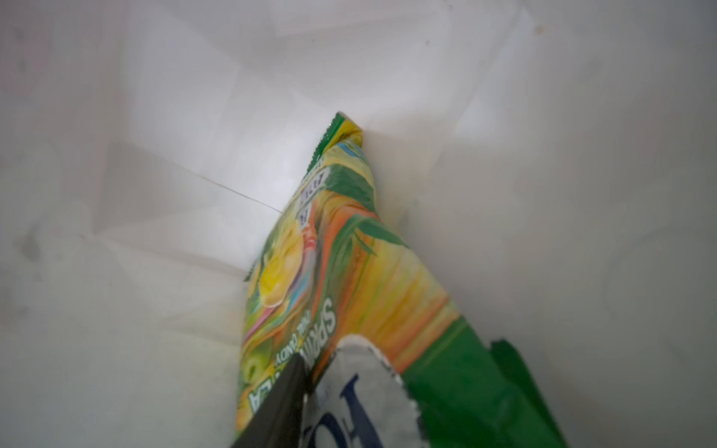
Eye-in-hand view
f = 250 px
### Is pixel <242, 396> farther from the camera than pixel <321, 340>, or is it the other way around?
pixel <242, 396>

### Give me the range from the camera to pixel <330, 363>. Roughly is fine. Don't use digits.
seventy-four millimetres

### Guess how far pixel <334, 257> is from the lens. Roughly is fine. Don't use digits.
eighty-nine millimetres

### What distance separates pixel <369, 336> from the camera? Roughly is fine. Don't use digits.
sixty-eight millimetres

### Which is farther out, pixel <340, 392> or pixel <287, 329>?
pixel <287, 329>

### What is the Euclidean distance between pixel <242, 396> and pixel <321, 340>? Roughly is fine. Don't use digits.
sixty-six millimetres

